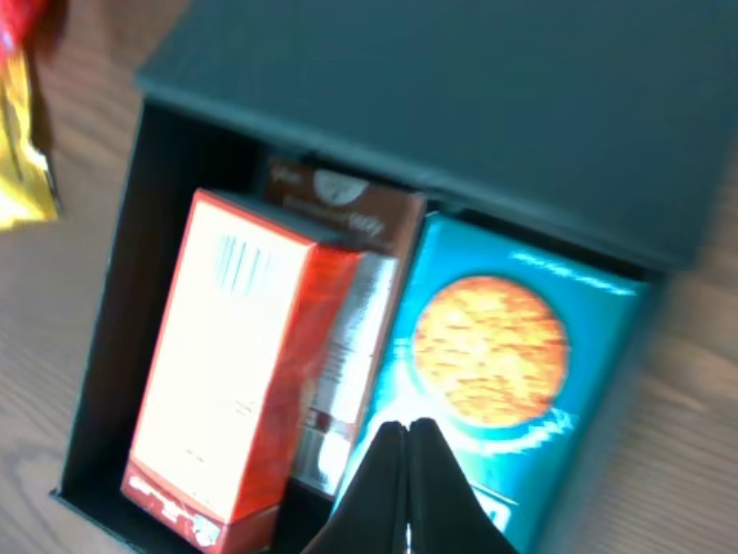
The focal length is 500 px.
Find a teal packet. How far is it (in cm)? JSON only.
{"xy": [514, 317], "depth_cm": 17.9}
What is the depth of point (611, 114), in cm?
14.7
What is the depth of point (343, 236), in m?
0.212
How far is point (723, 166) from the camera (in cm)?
13.4
